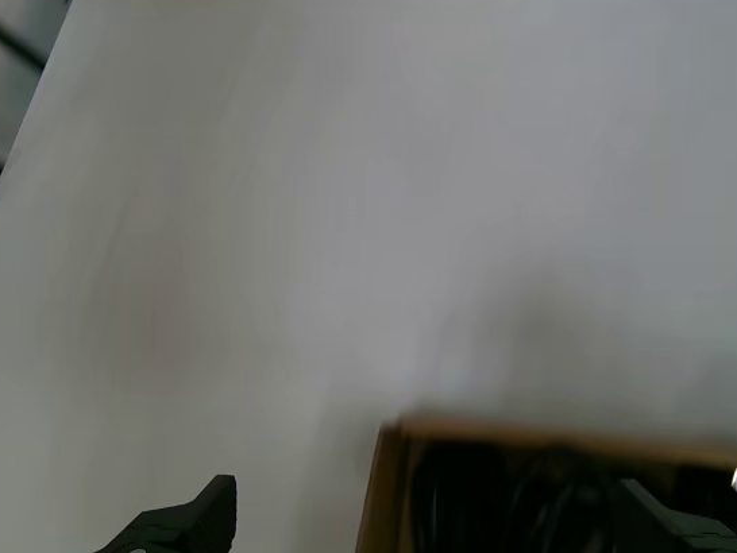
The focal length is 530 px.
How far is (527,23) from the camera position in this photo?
1.169 feet

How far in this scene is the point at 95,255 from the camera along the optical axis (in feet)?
1.267

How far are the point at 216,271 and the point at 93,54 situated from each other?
223mm

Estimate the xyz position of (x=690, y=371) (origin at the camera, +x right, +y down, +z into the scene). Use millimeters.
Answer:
(183, 54, 292)

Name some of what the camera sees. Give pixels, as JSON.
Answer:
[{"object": "cords", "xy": [552, 505]}]

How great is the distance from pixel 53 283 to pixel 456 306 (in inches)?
11.37

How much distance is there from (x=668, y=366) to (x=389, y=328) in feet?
0.536

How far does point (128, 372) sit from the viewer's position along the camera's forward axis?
356mm

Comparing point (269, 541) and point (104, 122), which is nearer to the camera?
point (269, 541)

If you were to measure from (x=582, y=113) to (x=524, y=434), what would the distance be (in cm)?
20.6

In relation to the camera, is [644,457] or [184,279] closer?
[644,457]

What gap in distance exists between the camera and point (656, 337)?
0.298m

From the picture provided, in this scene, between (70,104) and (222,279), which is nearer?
(222,279)

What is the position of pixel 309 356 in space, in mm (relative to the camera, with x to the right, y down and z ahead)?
(-36, 50, 333)

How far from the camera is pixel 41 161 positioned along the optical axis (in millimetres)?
418

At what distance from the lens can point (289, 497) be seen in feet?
1.035

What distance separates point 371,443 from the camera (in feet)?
1.032

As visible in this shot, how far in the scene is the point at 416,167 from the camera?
0.349 m
